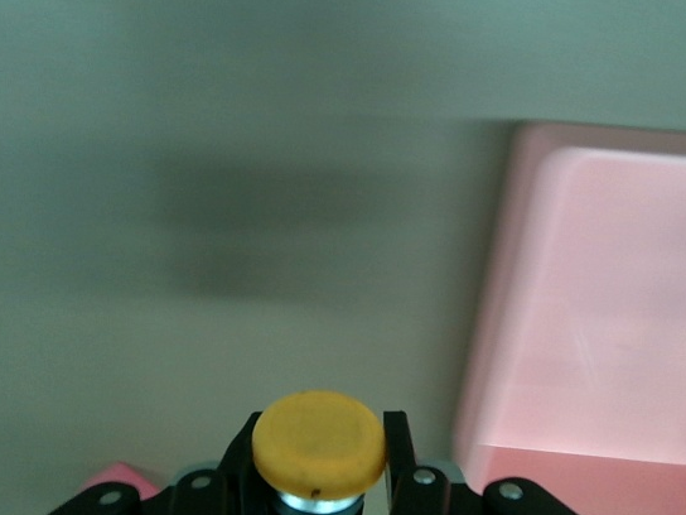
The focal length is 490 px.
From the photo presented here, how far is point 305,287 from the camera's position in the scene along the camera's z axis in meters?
0.400

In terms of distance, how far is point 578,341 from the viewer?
0.394 m

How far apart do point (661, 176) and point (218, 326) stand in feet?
1.184

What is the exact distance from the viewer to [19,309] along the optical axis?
442mm

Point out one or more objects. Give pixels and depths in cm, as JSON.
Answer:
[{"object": "button", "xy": [320, 442], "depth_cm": 13.3}]

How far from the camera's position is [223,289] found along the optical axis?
0.409 meters

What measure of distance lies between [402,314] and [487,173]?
0.439 ft

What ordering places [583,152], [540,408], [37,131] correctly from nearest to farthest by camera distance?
[583,152]
[37,131]
[540,408]

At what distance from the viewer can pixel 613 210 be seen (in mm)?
339

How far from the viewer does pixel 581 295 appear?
0.374 meters

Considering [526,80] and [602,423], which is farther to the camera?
[602,423]

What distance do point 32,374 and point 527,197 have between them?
0.476 m

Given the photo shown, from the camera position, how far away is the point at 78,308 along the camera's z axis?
43.4 centimetres

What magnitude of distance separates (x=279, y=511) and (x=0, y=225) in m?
0.390

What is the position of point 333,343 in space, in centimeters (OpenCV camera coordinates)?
(-0.8, 7.5, 42.4)

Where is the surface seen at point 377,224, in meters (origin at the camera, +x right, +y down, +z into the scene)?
(0.026, -0.025, 0.367)

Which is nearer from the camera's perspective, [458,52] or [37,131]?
[458,52]

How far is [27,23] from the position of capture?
0.327 meters
